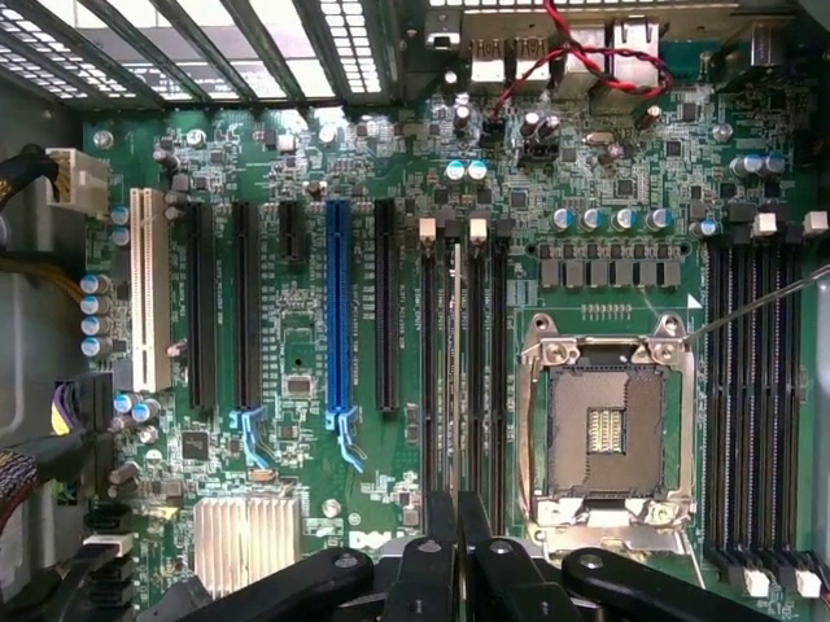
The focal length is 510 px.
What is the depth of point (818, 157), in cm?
21.6
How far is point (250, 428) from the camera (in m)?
0.21
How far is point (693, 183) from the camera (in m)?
0.22
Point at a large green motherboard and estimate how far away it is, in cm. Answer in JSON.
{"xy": [436, 324], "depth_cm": 22.3}
